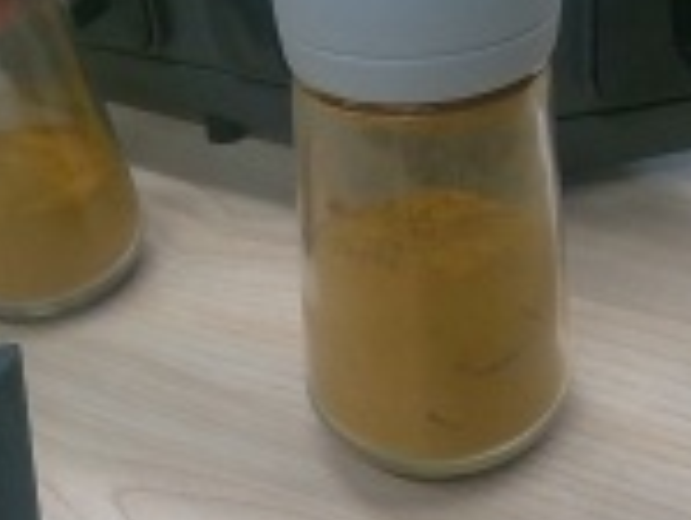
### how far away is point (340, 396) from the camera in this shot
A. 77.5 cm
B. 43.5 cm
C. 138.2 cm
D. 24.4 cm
D. 24.4 cm

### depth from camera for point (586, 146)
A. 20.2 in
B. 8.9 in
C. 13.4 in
C. 13.4 in

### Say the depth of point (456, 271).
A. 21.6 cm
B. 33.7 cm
A. 21.6 cm

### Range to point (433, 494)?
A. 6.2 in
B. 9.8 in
B. 9.8 in

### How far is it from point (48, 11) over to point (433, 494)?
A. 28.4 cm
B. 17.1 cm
B. 17.1 cm

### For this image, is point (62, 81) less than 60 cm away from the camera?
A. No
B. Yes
B. Yes

